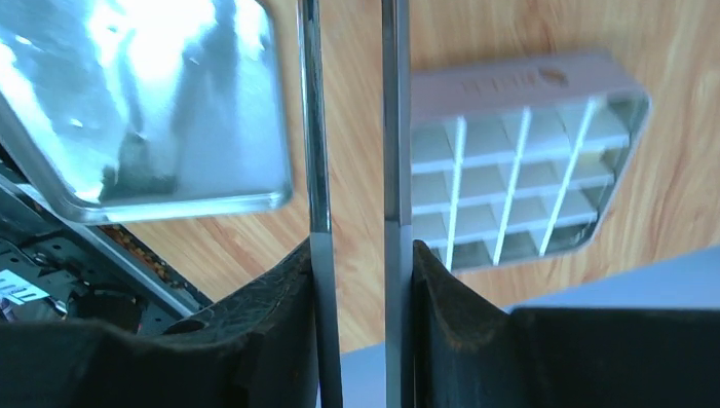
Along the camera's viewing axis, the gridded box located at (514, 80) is 29.5 cm out.
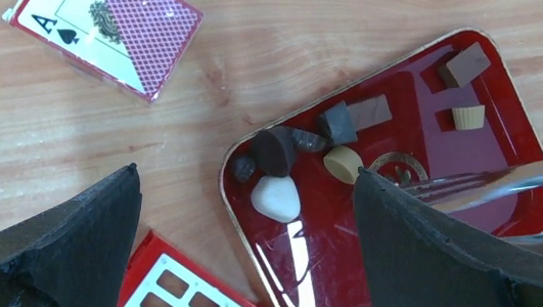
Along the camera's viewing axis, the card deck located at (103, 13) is 24.5 cm out.
